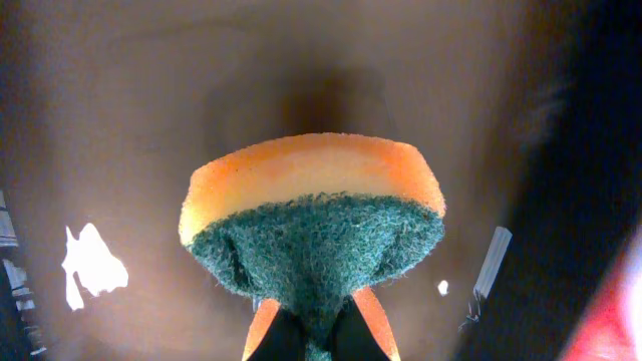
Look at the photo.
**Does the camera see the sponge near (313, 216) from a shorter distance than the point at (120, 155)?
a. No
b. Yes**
b

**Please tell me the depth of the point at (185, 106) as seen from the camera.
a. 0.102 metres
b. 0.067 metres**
a

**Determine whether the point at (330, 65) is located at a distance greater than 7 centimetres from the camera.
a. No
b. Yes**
b

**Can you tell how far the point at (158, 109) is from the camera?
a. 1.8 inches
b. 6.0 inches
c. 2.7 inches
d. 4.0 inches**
d

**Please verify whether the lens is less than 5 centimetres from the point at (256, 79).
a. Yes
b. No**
b

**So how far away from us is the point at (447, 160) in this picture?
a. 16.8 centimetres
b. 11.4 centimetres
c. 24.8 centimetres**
b

